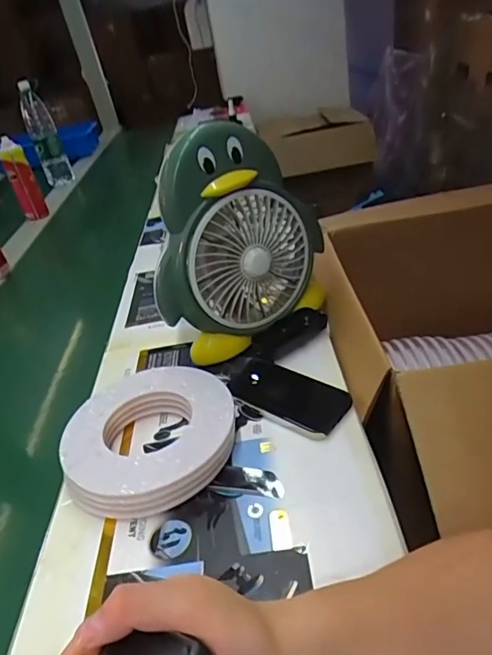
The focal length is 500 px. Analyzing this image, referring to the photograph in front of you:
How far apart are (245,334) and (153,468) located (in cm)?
22.9

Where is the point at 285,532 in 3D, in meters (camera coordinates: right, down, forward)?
(0.037, 0.190, 0.462)

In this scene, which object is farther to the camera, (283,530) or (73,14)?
(73,14)

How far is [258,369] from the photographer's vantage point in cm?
68.3

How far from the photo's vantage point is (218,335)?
2.272 feet

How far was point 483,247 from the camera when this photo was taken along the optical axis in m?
0.973

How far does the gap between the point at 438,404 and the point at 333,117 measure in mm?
2199

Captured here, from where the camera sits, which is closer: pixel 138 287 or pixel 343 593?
pixel 343 593

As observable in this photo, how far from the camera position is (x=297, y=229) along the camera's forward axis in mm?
710

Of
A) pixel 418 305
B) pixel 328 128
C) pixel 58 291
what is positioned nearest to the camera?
pixel 418 305

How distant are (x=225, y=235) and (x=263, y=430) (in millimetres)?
248

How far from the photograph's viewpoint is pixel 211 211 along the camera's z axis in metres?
0.617

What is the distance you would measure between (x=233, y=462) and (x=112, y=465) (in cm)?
12.8

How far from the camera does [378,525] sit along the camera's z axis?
1.450ft

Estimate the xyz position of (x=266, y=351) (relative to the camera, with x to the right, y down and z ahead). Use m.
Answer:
(0.028, 0.033, 0.688)

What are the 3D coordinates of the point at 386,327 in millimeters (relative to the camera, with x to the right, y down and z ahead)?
(332, -1, 1177)

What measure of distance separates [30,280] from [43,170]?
1.475 feet

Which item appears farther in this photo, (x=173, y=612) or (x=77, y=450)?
(x=77, y=450)

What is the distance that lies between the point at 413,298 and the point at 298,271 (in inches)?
19.19

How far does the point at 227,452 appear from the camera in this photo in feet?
1.803

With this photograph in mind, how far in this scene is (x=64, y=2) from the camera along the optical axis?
229.7 cm

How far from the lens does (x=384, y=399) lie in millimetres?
551

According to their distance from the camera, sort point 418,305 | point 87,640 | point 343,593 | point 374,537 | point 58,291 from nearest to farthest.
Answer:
1. point 87,640
2. point 343,593
3. point 374,537
4. point 418,305
5. point 58,291
